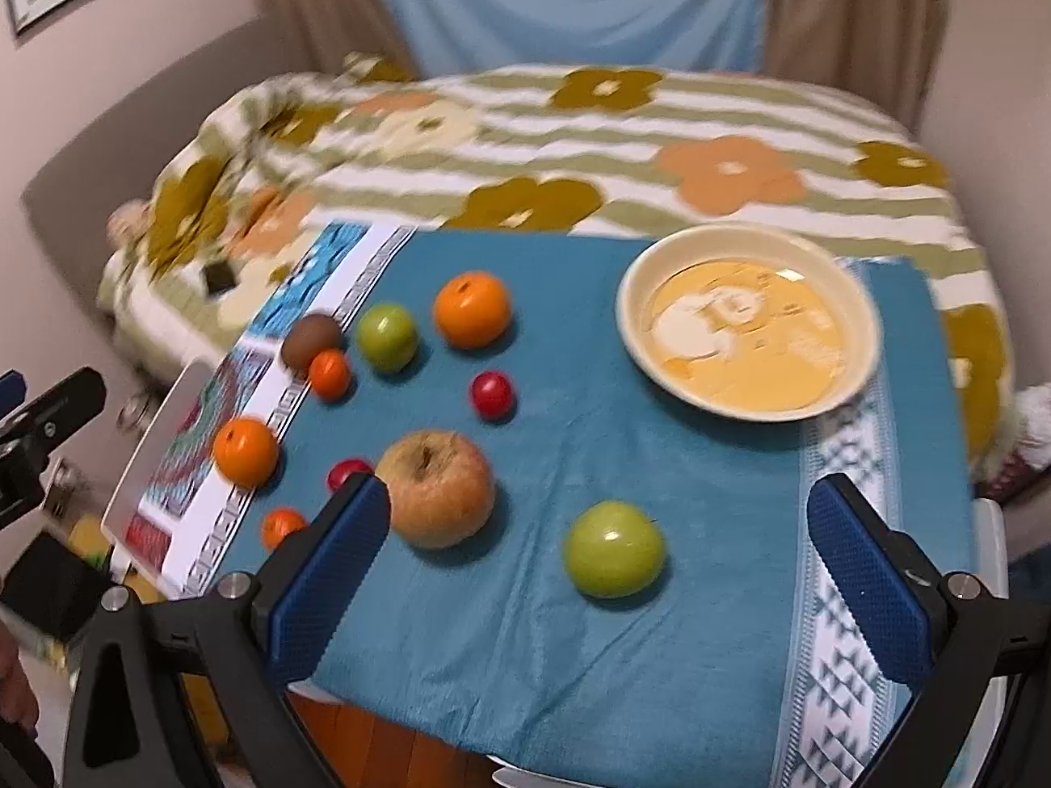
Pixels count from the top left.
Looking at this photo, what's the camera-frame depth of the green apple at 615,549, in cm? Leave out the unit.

23.2

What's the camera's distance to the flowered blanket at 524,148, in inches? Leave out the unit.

38.8

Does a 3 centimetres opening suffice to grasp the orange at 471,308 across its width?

No.

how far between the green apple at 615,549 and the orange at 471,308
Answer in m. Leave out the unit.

0.206

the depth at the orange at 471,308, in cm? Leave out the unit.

35.8

